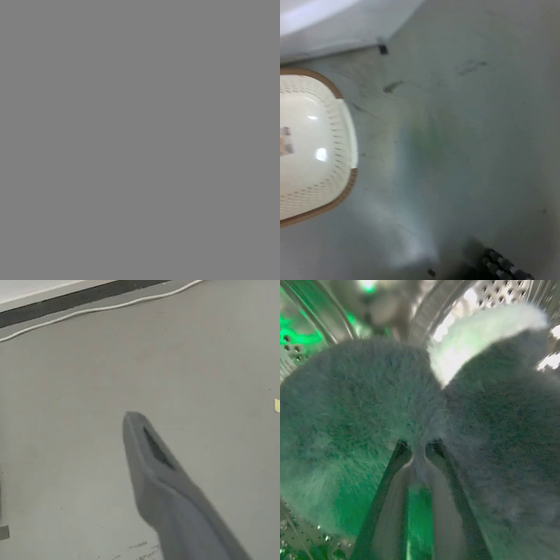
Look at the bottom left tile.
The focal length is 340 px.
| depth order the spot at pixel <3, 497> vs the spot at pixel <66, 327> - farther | The spot at pixel <66, 327> |
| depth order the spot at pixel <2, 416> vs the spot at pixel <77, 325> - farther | The spot at pixel <77, 325> |
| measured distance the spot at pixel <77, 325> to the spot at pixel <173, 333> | 22.9 cm |
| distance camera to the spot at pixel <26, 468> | 56.5 cm |
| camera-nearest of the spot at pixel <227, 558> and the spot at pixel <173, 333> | The spot at pixel <227, 558> |
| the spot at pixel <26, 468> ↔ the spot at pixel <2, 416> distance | 13.7 cm |
